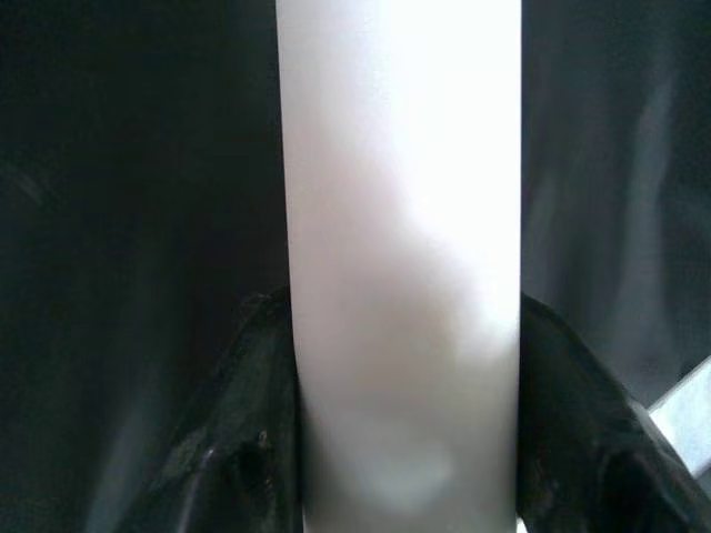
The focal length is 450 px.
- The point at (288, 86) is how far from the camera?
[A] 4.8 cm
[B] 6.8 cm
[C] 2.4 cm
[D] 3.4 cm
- [B]
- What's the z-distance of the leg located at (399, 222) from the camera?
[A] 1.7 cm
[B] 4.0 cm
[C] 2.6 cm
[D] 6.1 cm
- [D]
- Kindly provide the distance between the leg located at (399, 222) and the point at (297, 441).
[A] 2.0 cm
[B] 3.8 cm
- [B]
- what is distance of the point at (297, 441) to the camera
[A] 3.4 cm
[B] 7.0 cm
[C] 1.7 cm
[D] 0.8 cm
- [B]
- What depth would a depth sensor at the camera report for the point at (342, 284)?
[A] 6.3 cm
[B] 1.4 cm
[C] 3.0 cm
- [A]
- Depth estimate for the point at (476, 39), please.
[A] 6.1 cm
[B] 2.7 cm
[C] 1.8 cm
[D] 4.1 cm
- [A]
